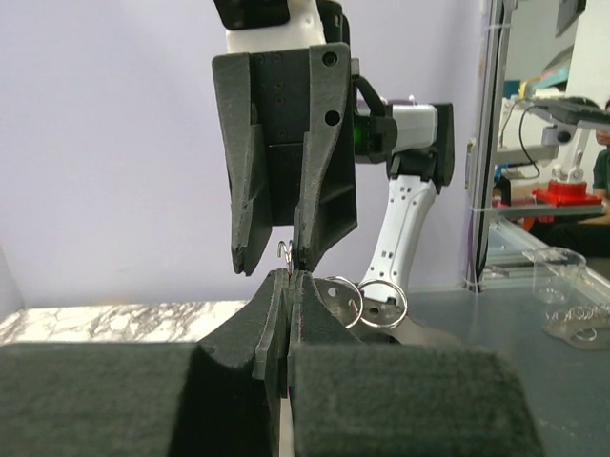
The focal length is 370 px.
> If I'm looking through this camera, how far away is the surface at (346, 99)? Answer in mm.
194 millimeters
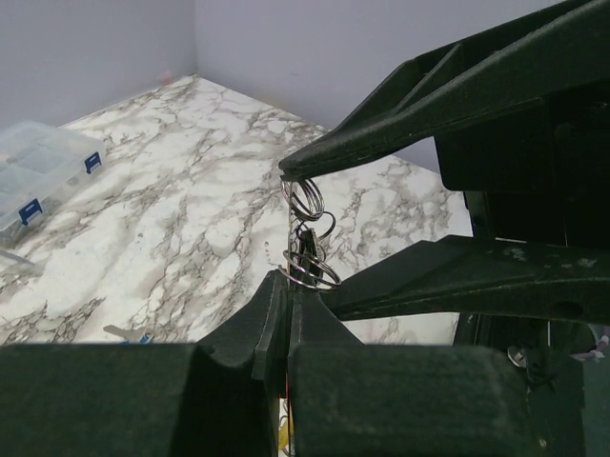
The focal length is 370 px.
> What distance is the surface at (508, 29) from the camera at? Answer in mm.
125 millimeters
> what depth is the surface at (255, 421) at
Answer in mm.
59 millimeters
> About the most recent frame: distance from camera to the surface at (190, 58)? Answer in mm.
866 millimeters
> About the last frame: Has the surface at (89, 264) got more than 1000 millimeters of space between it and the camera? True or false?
false
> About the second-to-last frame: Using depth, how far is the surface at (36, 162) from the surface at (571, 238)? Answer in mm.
2246 millimeters
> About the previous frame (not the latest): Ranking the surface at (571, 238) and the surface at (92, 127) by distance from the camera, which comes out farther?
the surface at (571, 238)
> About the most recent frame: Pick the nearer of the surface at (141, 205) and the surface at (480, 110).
the surface at (480, 110)
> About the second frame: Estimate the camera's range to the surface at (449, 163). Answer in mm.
165 millimeters
